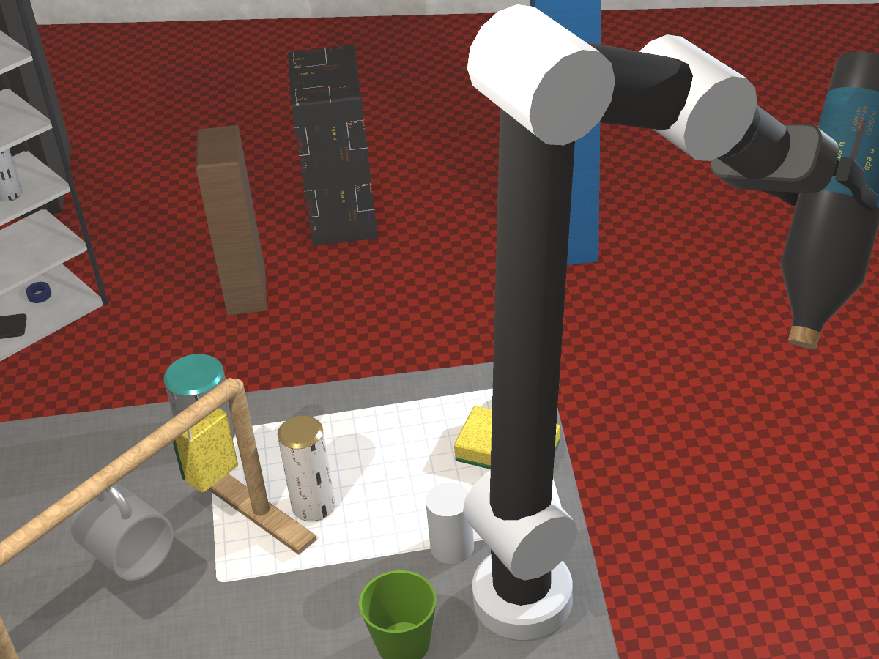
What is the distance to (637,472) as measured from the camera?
2829mm

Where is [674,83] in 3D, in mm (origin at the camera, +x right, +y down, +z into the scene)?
(207, -216, 1270)

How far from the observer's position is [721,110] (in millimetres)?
1301

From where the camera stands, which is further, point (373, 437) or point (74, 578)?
point (373, 437)

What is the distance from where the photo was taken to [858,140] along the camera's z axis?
4.912 feet

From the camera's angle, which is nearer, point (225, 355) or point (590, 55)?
point (590, 55)

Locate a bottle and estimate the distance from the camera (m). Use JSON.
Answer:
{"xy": [833, 212], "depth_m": 1.489}

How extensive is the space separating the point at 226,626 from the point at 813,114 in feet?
8.423

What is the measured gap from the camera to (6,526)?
1.764 m

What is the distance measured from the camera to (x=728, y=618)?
8.387 ft

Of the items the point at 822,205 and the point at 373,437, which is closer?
the point at 822,205

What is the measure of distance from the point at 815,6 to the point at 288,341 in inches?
76.25

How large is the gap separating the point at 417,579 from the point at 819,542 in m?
1.323

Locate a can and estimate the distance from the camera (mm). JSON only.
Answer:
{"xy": [306, 468], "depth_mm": 1672}

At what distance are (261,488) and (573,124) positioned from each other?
2.322 feet

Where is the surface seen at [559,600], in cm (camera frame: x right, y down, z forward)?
(13.2, 29.7, 158.3)

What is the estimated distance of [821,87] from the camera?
12.495 ft

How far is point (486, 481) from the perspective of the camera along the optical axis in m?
1.532

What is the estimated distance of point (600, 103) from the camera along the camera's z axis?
1.187 m
